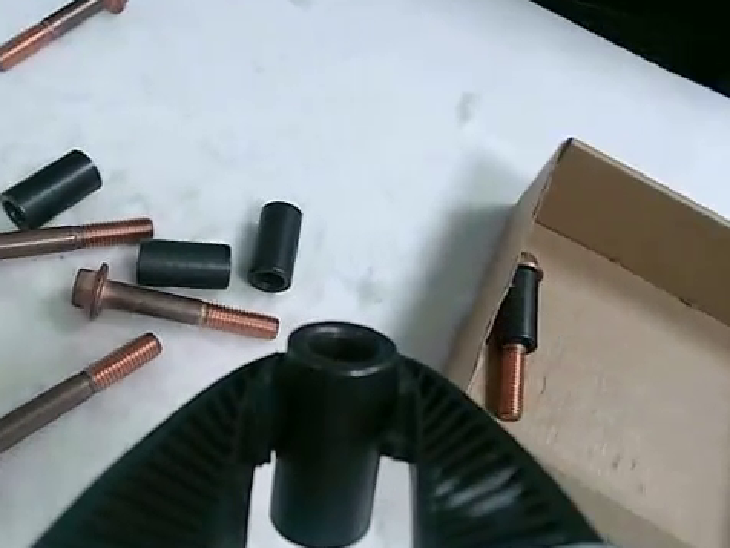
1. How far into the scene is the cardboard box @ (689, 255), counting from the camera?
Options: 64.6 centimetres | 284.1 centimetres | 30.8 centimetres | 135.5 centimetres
30.8 centimetres
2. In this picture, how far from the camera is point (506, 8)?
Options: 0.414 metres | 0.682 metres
0.414 metres
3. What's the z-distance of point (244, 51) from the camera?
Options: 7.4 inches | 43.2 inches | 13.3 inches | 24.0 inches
13.3 inches
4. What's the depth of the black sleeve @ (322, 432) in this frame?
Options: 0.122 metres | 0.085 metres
0.122 metres
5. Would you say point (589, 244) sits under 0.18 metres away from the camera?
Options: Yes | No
No
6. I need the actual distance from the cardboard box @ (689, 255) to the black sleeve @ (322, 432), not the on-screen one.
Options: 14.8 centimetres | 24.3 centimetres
24.3 centimetres
